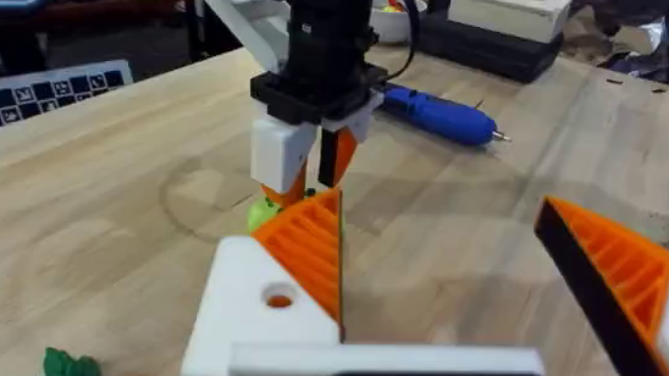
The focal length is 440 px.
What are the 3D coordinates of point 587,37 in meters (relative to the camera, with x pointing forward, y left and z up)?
(1.202, -0.686, 0.408)

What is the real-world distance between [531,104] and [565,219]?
22.81 inches

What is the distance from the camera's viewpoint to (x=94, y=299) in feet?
1.13

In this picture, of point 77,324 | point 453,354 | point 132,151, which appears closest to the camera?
point 453,354

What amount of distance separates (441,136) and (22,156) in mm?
496

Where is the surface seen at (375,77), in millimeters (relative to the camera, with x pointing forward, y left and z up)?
(358, -33, 89)

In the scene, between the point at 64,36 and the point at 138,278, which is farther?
the point at 64,36

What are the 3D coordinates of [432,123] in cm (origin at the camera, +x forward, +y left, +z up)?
(57.5, -12.7, 8.3)

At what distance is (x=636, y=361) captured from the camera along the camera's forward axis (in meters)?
0.14

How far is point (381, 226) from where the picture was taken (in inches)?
17.15

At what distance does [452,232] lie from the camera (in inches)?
17.10

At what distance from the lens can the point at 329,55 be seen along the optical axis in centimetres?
31.0

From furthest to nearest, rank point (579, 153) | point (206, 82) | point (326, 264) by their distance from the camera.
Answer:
1. point (206, 82)
2. point (579, 153)
3. point (326, 264)

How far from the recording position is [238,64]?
2.444 feet

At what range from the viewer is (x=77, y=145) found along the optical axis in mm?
515

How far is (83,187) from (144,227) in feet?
0.32

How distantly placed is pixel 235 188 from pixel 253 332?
35.9 centimetres

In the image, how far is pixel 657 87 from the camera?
2.610ft

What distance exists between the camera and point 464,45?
0.79 metres

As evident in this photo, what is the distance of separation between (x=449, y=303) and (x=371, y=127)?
0.29 meters

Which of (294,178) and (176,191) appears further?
(176,191)

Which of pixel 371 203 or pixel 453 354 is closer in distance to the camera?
pixel 453 354

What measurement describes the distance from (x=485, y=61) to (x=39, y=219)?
698 millimetres
